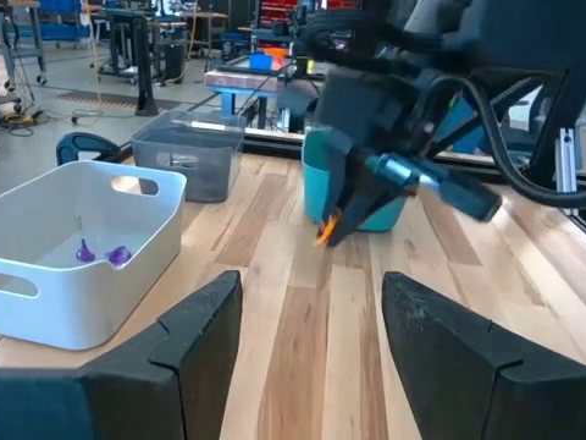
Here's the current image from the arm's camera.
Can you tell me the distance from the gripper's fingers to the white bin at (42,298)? ~24.8 cm
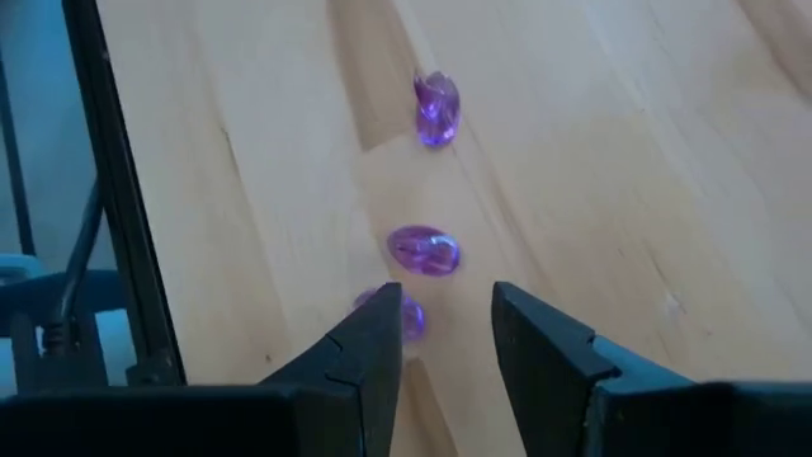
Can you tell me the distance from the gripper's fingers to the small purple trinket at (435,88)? ~7.2 cm
